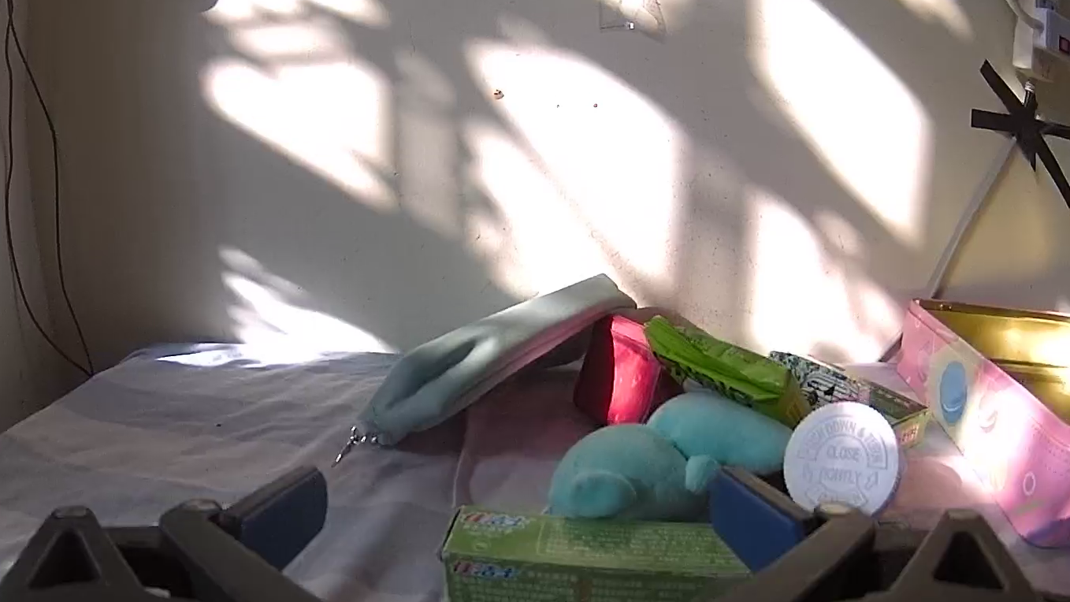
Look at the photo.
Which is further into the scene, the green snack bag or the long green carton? the green snack bag
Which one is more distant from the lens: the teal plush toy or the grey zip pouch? the grey zip pouch
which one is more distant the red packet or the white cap the red packet
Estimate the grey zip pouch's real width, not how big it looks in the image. 3.8 cm
